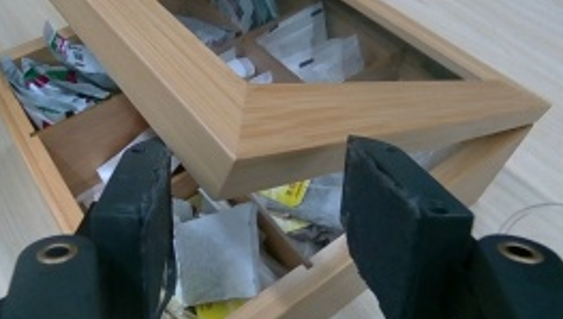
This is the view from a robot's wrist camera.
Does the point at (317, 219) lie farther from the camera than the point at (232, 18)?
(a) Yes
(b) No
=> b
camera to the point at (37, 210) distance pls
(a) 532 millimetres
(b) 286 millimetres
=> b
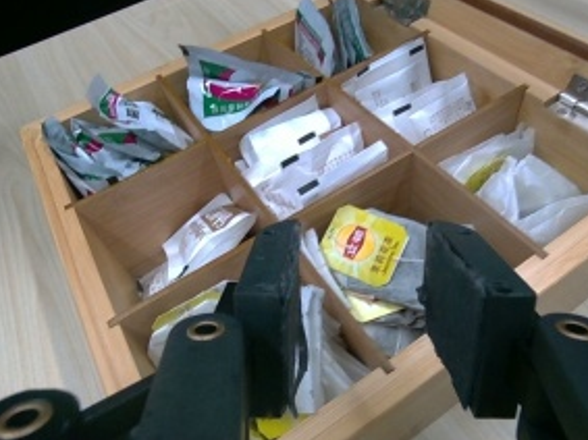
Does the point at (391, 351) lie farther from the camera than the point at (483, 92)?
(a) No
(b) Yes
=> a
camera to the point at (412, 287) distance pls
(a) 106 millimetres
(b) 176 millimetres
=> b
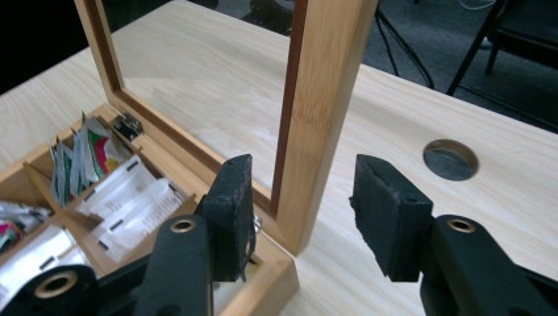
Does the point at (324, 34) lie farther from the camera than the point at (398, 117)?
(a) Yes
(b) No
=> b
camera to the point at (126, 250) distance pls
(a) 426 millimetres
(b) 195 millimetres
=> b
